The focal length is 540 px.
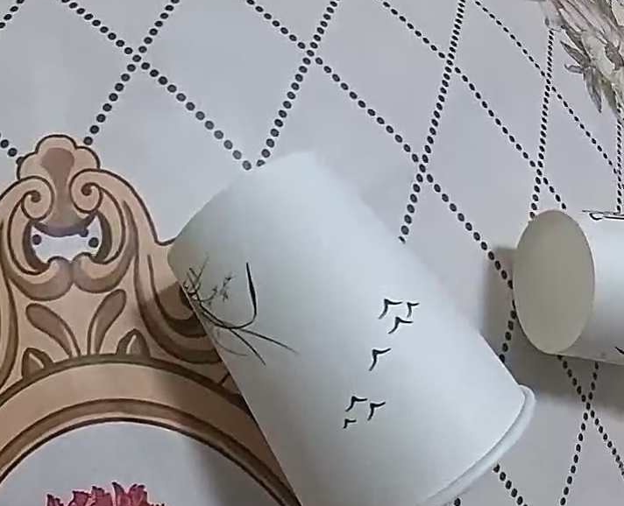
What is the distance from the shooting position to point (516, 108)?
0.24 metres

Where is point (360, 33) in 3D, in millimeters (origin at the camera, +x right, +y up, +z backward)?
(24, 96, -222)

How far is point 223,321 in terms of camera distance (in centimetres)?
12.8

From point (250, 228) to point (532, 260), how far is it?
4.87 inches

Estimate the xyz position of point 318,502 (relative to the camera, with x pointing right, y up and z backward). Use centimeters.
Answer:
(0.3, -5.8, -11.8)

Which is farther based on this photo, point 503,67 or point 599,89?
point 599,89

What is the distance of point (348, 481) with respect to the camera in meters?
0.11

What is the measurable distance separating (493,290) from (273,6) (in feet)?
0.47

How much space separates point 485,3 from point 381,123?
121 millimetres

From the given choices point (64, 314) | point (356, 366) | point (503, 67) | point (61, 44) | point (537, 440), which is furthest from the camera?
point (503, 67)

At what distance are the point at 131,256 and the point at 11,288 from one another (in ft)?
0.13

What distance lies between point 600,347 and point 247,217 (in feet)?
0.45

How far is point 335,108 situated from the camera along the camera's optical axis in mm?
206

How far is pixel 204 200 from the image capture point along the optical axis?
0.583 feet

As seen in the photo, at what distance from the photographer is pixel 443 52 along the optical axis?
0.775ft

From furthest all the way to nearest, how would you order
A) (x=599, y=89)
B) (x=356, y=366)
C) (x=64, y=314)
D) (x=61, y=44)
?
(x=599, y=89) → (x=61, y=44) → (x=64, y=314) → (x=356, y=366)

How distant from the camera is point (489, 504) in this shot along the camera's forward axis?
0.607ft

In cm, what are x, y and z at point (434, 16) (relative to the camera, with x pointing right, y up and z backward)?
(6.2, 11.7, -24.3)

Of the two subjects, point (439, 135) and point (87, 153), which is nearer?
point (87, 153)

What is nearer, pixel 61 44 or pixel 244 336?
pixel 244 336

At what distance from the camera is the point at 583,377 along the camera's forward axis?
217 mm

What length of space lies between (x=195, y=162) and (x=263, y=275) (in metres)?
0.07

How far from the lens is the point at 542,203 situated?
0.23m
